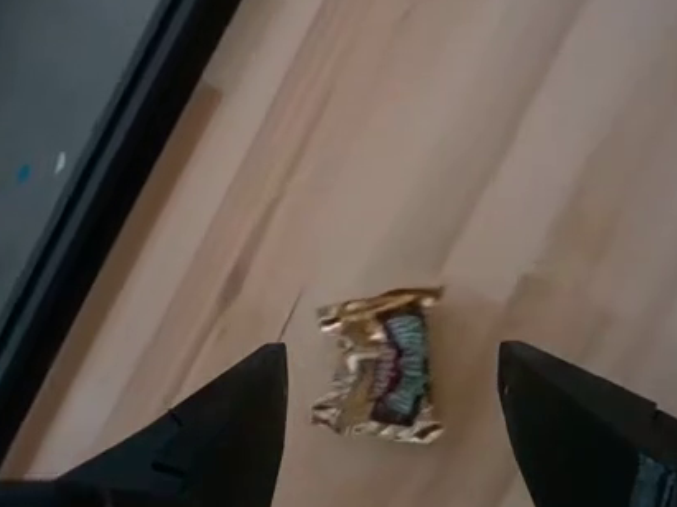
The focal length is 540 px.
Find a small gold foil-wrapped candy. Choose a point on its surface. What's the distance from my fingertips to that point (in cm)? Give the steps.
Where the fingertips would meet: pixel (387, 367), depth ≈ 11.0 cm
Small gold foil-wrapped candy: pixel (376, 404), depth ≈ 15.0 cm
Ahead = object depth − fingertip depth = 15.0 − 11.0 = 4.0 cm
Right of the fingertips ≈ 0.1 cm
Down from the fingertips ≈ 1.7 cm
Straight-line distance = √(ahead² + right² + down²) = √(4.0² + 0.1² + 1.7²) = 4.3 cm
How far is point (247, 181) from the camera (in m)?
0.20
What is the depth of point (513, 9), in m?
0.17
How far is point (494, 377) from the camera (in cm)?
15.2
